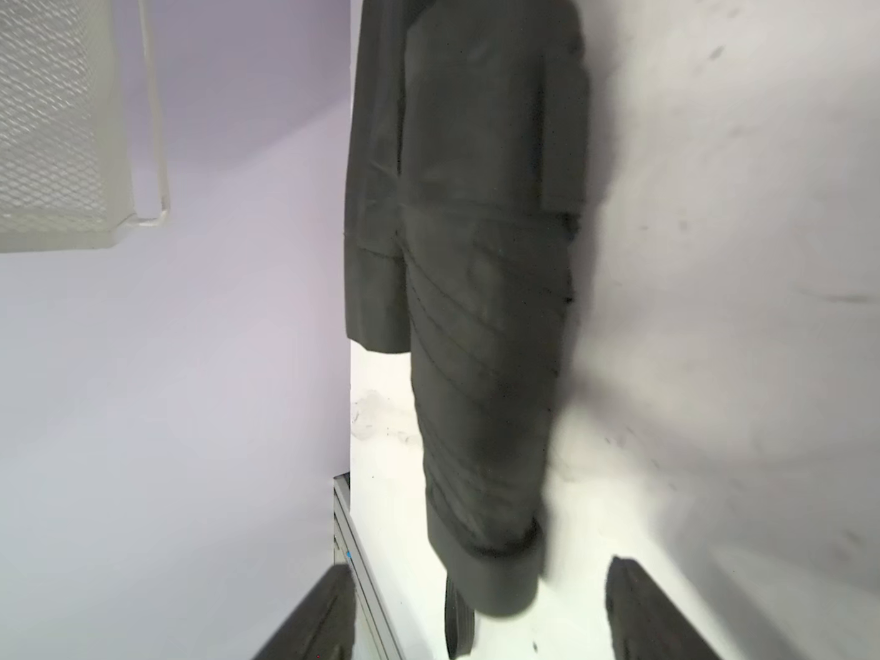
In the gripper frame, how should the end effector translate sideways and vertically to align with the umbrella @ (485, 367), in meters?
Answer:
Move 0.001m to the right and 0.033m up.
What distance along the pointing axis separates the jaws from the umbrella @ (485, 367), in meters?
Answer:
It's 0.037m.
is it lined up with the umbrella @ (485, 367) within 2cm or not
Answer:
No
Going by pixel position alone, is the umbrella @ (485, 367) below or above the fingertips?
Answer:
In the photo, the umbrella @ (485, 367) is above the fingertips.
